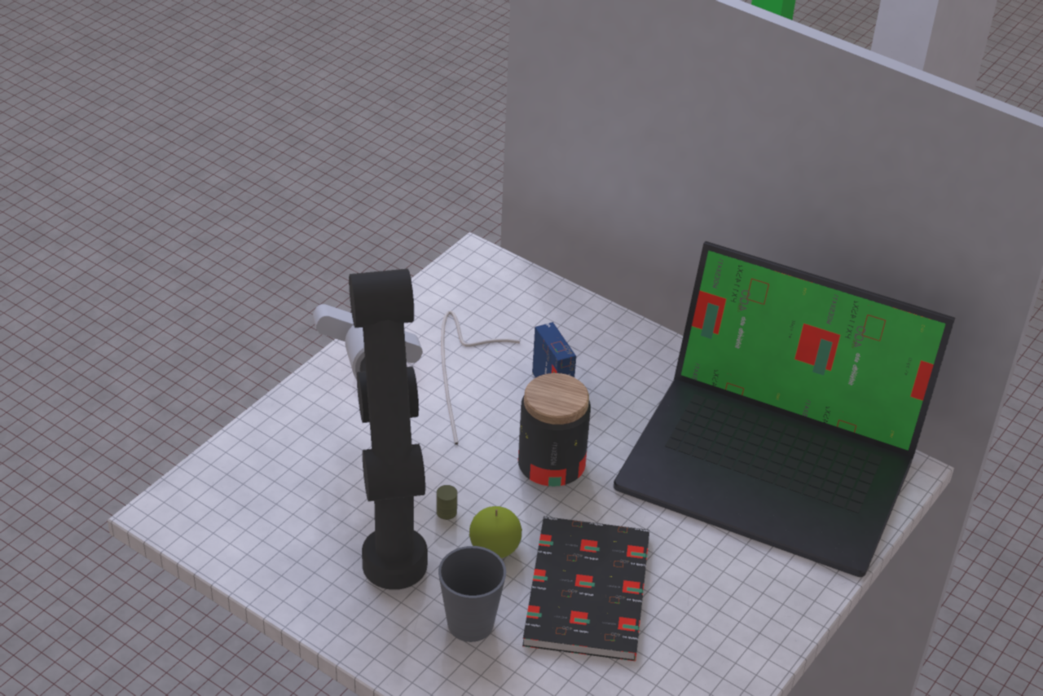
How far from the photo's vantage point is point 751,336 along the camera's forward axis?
230.7 cm

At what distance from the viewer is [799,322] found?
7.455 feet

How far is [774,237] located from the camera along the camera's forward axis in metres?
2.40

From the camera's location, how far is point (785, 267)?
2.25m

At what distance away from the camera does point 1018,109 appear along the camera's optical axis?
2077 mm

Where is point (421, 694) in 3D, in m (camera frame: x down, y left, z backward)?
(0.395, 0.114, -1.983)

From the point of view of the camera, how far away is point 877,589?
264.9 cm

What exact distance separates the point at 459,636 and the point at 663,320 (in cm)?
74.8

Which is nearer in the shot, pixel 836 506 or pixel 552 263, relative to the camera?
pixel 836 506

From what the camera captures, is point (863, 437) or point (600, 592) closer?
point (600, 592)

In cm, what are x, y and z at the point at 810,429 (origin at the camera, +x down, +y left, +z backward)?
(10.8, -38.4, -231.5)

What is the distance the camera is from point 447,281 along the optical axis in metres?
2.53

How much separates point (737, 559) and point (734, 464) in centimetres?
15.4

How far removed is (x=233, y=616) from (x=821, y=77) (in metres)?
1.60

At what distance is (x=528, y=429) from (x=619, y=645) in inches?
12.09

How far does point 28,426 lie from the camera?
11.693 feet

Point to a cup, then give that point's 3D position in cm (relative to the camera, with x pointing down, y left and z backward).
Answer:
[471, 591], at (28.8, 5.9, -206.5)

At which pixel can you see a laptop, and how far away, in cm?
(790, 409), 232.5 cm

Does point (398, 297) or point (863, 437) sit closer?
point (398, 297)
